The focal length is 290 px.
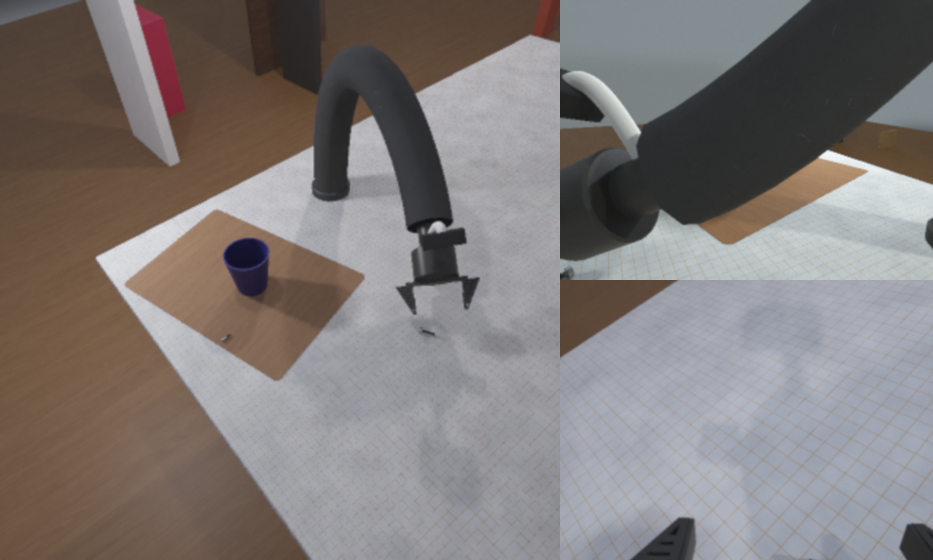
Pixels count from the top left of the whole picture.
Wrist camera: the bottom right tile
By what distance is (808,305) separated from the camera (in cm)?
31.6

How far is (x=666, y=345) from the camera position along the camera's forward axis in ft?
1.09

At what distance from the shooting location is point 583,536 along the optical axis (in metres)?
0.20

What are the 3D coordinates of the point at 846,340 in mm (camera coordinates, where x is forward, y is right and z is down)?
(265, 88, -69)

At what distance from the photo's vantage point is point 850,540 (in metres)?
0.16

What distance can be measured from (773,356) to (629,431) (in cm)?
14.6

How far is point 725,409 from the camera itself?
0.24m

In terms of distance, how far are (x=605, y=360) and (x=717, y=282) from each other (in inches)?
7.18

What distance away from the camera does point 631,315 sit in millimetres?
404

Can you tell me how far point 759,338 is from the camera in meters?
0.30

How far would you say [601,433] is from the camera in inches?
10.30

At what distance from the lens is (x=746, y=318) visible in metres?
0.33

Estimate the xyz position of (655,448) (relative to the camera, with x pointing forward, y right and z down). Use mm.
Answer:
(234, -74, 24)

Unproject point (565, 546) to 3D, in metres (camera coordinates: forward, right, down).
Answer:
(0.194, -0.126, 0.087)
